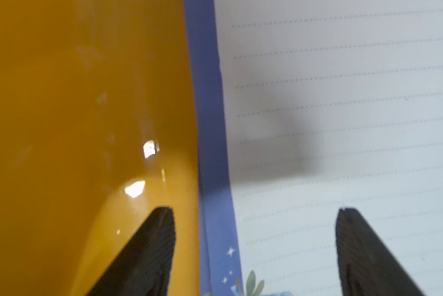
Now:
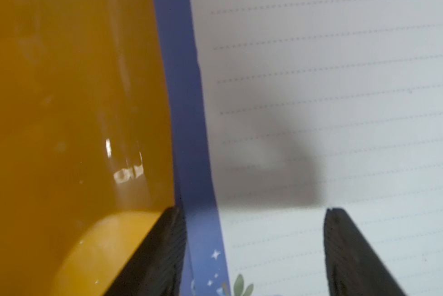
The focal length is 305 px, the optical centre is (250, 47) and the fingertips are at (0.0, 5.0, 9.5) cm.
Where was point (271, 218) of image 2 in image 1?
[281, 215]
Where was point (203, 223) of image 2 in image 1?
[220, 221]
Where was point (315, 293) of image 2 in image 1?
[322, 288]
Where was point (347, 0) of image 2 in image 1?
[350, 17]
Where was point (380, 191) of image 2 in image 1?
[383, 190]
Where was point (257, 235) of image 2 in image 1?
[268, 231]
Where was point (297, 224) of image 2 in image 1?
[306, 220]
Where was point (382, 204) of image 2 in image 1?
[385, 203]
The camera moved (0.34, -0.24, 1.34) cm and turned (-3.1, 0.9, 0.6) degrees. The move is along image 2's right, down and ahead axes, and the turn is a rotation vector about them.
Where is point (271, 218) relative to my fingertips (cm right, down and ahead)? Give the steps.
In image 1: (281, 215)
Lens distortion: small
Without the rotation = (281, 215) rotated by (3.1, -0.9, -0.6) degrees = (277, 194)
Shift in y = 194 − 218 = -24 px
Pixels from centre = 194 − 47 = 147 px
Depth = (focal length × move down − pixels from centre × move ahead) / shift = (305 × (-0.24) − 147 × 1.34) / (-24) = (-73.2 − 196.98) / (-24) = -270.18 / (-24) = 11.3 cm
Right of the camera ≈ 0.8 cm
Down from the camera ≈ 6.0 cm
Offset = (right, down, depth) − fingertips = (0.8, 6.0, 11.3) − (0.0, 5.0, 9.5) = (0.8, 1.0, 1.8) cm
If I closed now, would that point be between the fingertips? maybe
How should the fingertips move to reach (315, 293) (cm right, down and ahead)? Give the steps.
In image 1: (322, 288)
Lens distortion: small
Without the rotation = (322, 288) rotated by (3.1, -0.9, -0.6) degrees = (317, 261)
Shift in y = 261 − 293 = -32 px
Pixels from centre = 261 − 47 = 214 px
Depth = (focal length × move down − pixels from centre × move ahead) / shift = (305 × (-0.24) − 214 × 1.34) / (-32) = (-73.2 − 286.76) / (-32) = -359.96 / (-32) = 11.2 cm
Right of the camera ≈ 2.4 cm
Down from the camera ≈ 8.4 cm
Offset = (right, down, depth) − fingertips = (2.4, 8.4, 11.2) − (0.0, 5.0, 9.5) = (2.4, 3.4, 1.7) cm
If I closed now, would that point be between the fingertips? no
